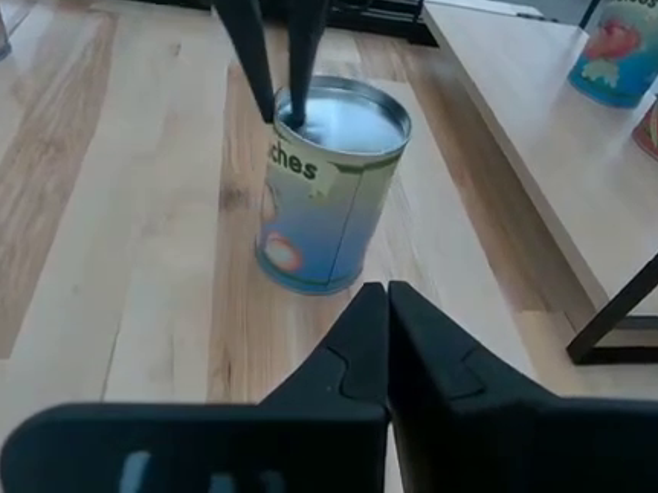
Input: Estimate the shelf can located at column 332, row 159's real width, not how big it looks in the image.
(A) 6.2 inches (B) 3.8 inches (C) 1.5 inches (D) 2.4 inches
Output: D
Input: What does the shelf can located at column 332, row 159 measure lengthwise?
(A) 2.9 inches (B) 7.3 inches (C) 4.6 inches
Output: C
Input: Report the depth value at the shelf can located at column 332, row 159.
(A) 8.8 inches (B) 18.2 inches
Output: A
